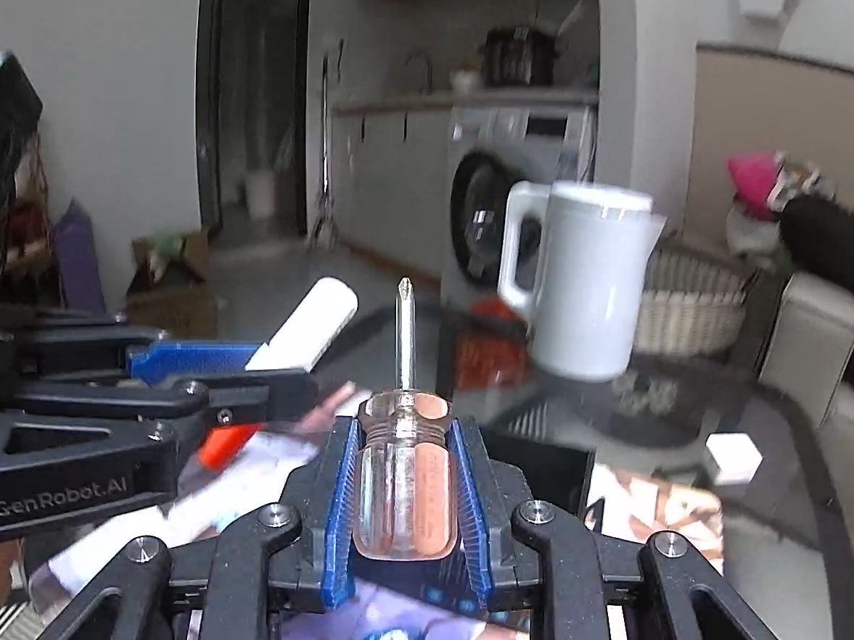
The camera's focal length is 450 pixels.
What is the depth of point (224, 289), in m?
2.062
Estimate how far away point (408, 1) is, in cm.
234.9
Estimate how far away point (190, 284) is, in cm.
145.2
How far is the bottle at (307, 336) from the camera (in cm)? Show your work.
Real size ≈ 1.8 cm
Opposite edges: (287, 319), (325, 352)
Size in pixels = √((325 - 287)² + (352 - 319)²) = 50 px
Depth = focal length × real size / size in pixels = 450 × 1.8 / 50 = 16.2 cm
